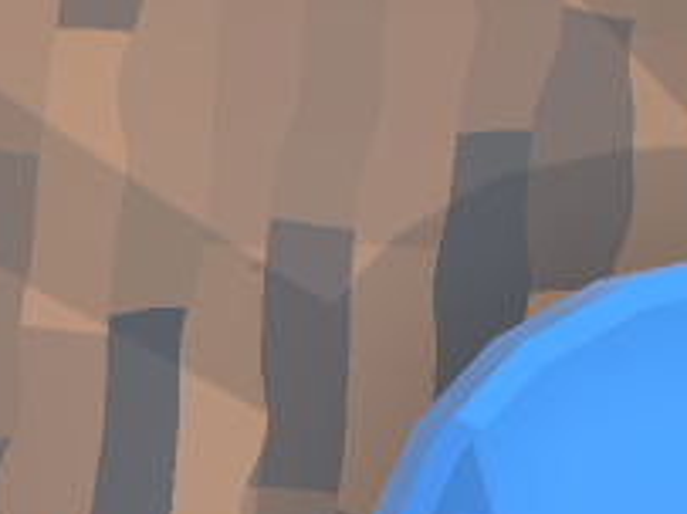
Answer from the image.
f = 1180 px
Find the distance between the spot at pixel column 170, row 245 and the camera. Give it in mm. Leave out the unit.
124
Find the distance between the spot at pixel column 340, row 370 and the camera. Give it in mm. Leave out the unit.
126
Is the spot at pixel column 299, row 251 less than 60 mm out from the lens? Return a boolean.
false
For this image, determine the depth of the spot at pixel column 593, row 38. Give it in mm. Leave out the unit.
131
